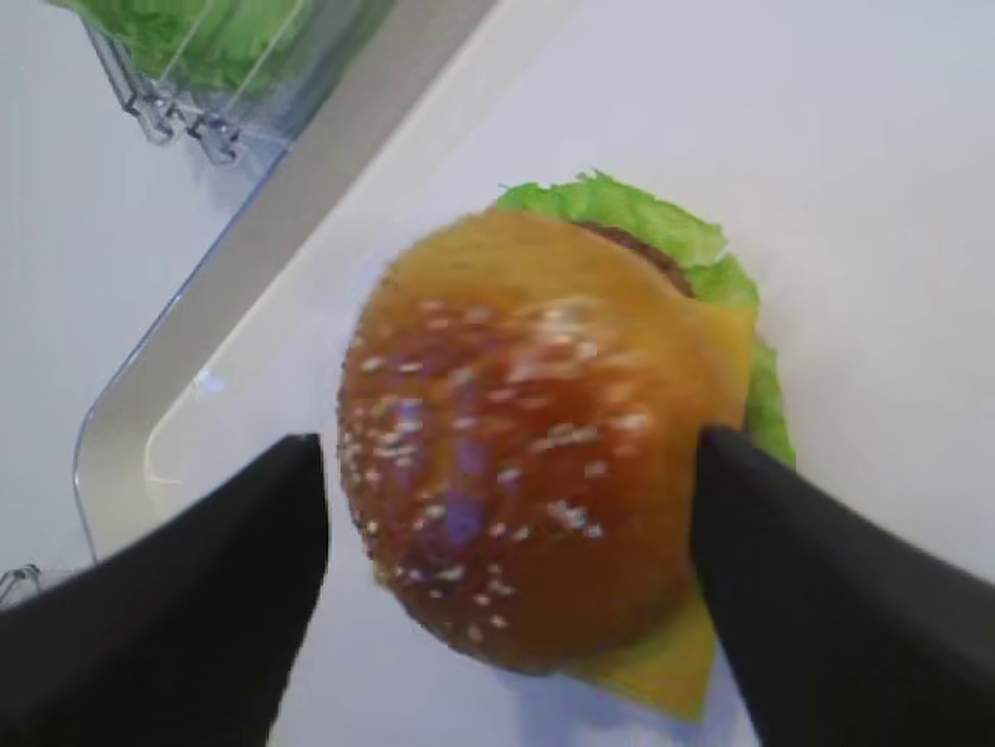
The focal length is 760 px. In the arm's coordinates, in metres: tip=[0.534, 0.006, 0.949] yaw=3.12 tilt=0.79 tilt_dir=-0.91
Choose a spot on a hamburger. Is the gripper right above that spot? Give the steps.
Hamburger: at (513, 375)
Spot straight below the gripper: (523, 513)
Gap right in the picture ≈ 0.000 m
Gap up in the picture ≈ 0.023 m
Picture right, in the arm's axes = (cos(yaw), sin(yaw)) = (cos(3.12), sin(3.12)) = (-1.000, 0.022)
Picture up, in the arm's axes = (-sin(yaw), cos(yaw)) = (-0.022, -1.000)
Move = gap right × picture right + gap up × picture up = 0.000 × (-1.000, 0.022) + 0.023 × (-0.022, -1.000) = (-0.001, -0.023) m
Goal = tip + move = (0.534, 0.006) + (-0.001, -0.023) = (0.533, -0.017) m
Distance to move = √((-0.001)² + (-0.023)²) = 0.023 m
Lined up (within 0.02 m)? 0.023 ≥ 0.02, so no
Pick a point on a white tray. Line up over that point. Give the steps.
White tray: at (142, 452)
Spot straight below the gripper: (523, 513)
Gap right in the picture ≈ -0.244 m
Gap up in the picture ≈ 0.026 m
Picture right, in the arm's axes = (cos(yaw), sin(yaw)) = (cos(3.12), sin(3.12)) = (-1.000, 0.022)
Picture up, in the arm's axes = (-sin(yaw), cos(yaw)) = (-0.022, -1.000)
Move = gap right × picture right + gap up × picture up = -0.244 × (-1.000, 0.022) + 0.026 × (-0.022, -1.000) = (0.243, -0.031) m
Goal = tip + move = (0.534, 0.006) + (0.243, -0.031) = (0.777, -0.025) m
Distance to move = √(0.243² + (-0.031)²) = 0.245 m
Lined up before moving (within 0.02 m)? 0.245 ≥ 0.02, so no
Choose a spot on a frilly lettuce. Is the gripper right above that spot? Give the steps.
Frilly lettuce: at (622, 210)
Spot straight below the gripper: (523, 513)
Gap right in the picture ≈ -0.001 m
Gap up in the picture ≈ 0.070 m
Picture right, in the arm's axes = (cos(yaw), sin(yaw)) = (cos(3.12), sin(3.12)) = (-1.000, 0.022)
Picture up, in the arm's axes = (-sin(yaw), cos(yaw)) = (-0.022, -1.000)
Move = gap right × picture right + gap up × picture up = -0.001 × (-1.000, 0.022) + 0.070 × (-0.022, -1.000) = (-0.001, -0.070) m
Goal = tip + move = (0.534, 0.006) + (-0.001, -0.070) = (0.533, -0.064) m
Distance to move = √((-0.001)² + (-0.070)²) = 0.070 m
Lined up (within 0.02 m)? 0.070 ≥ 0.02, so no
